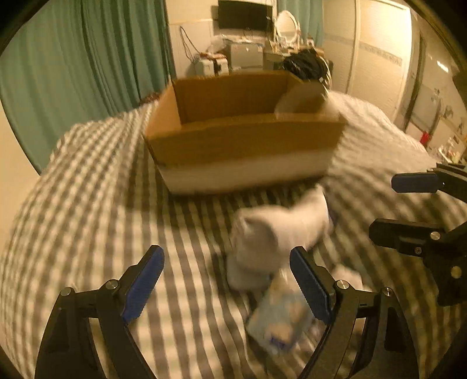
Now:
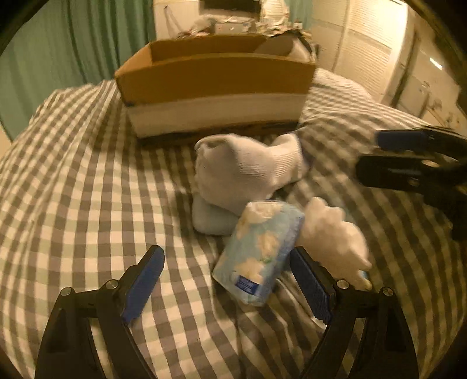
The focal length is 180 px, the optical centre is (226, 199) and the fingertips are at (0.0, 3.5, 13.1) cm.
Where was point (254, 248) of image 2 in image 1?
[285, 314]
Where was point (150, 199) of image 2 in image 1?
[189, 265]
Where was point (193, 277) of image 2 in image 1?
[231, 333]
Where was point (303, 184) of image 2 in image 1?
[329, 245]
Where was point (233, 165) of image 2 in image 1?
[269, 240]
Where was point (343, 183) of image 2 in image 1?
[364, 244]
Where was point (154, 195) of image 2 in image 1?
[192, 259]
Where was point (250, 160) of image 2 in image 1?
[284, 235]
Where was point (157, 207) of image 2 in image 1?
[196, 272]
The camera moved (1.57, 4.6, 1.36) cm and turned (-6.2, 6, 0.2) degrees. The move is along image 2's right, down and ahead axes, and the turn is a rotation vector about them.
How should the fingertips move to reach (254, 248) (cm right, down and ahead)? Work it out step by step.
Same point in image 1: (285, 314)
Lens distortion: too large to triangulate
Depth by eye ≈ 11.4 cm
Right of the camera = (x - centre x) * depth / focal length = (254 - 226) * 11.4 / 180 = 1.8 cm
Down from the camera = (y - centre y) * depth / focal length = (248 - 199) * 11.4 / 180 = 3.1 cm
Offset = (right, down, depth) - fingertips = (1.8, 3.1, 11.4) - (0.0, 3.5, 13.1) = (1.8, -0.4, -1.7) cm
Between the fingers? yes
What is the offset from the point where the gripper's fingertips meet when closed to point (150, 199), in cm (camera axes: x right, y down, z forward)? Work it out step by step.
Same point in image 1: (189, 265)
Lens distortion: too large to triangulate
Depth by eye ≈ 15.8 cm
Right of the camera ≈ -7.2 cm
Down from the camera ≈ 0.0 cm
Offset = (right, down, depth) - fingertips = (-7.2, 0.0, 15.8) - (0.0, 3.5, 13.1) = (-7.2, -3.5, 2.7) cm
Between the fingers? no
